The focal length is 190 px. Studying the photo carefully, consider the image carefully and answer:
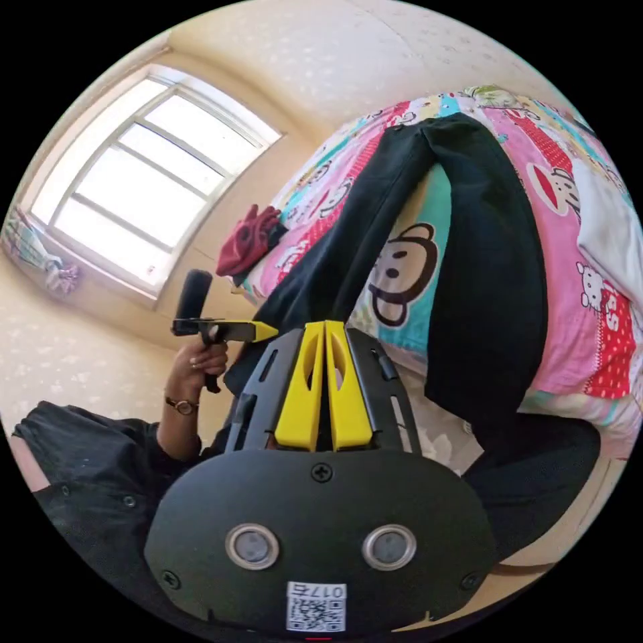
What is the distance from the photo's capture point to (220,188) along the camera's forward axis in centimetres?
111.4

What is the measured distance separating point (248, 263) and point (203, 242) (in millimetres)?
858

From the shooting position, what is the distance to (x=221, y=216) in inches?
43.39

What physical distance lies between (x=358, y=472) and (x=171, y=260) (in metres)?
1.62

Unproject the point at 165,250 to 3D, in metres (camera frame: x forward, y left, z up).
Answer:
(1.034, 1.180, 0.587)

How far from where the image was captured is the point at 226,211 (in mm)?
1107

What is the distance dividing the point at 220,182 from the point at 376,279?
166.5 cm

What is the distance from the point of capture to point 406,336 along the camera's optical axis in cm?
21.4

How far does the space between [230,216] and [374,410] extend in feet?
5.04

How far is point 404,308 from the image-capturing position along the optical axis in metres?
0.22

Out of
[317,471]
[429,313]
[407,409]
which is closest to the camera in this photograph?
[317,471]

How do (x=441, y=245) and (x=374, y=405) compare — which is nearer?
(x=374, y=405)

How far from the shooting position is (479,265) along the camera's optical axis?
0.482 feet

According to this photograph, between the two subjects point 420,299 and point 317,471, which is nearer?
point 317,471

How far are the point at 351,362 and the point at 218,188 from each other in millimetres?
1752

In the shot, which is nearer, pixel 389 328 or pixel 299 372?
pixel 299 372

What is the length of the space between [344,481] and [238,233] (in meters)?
0.71

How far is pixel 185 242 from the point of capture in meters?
1.03

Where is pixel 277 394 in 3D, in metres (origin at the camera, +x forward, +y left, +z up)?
(0.073, 0.018, -0.027)

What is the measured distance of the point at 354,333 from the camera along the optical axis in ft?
0.35

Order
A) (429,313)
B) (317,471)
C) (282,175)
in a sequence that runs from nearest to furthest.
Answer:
(317,471) < (429,313) < (282,175)

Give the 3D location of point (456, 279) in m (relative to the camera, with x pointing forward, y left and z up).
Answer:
(0.169, -0.148, 0.054)

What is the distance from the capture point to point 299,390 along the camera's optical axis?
0.07m
